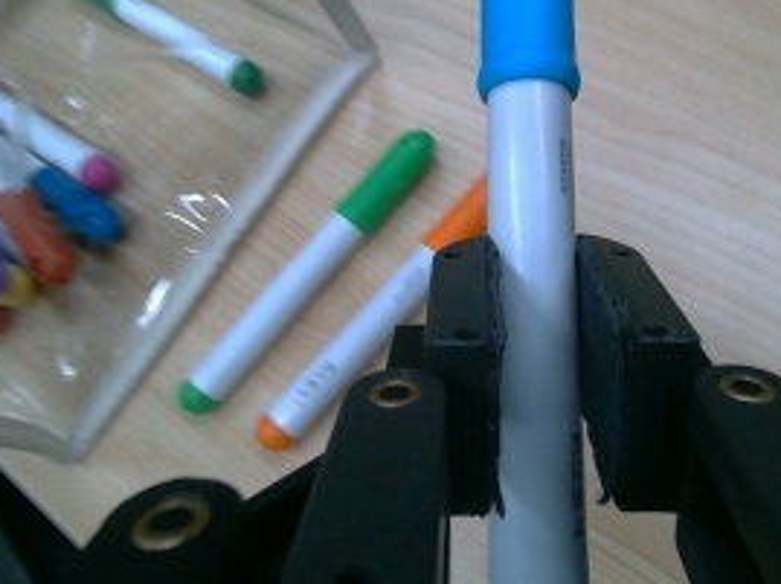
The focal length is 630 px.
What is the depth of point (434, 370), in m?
0.07
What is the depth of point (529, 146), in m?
0.11
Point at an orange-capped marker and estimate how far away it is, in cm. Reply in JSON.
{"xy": [323, 382], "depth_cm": 21.8}
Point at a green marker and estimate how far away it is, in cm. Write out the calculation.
Location: (396, 175)
Endpoints: (185, 409), (429, 136)
Size in pixels = sqrt((429 - 185)^2 + (409 - 136)^2) = 366 px
Physical size ≈ 13.5 cm
Depth = focal length * physical size / size in pixels = 630 * 13.5 / 366 = 23.2 cm
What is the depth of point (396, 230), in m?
0.25
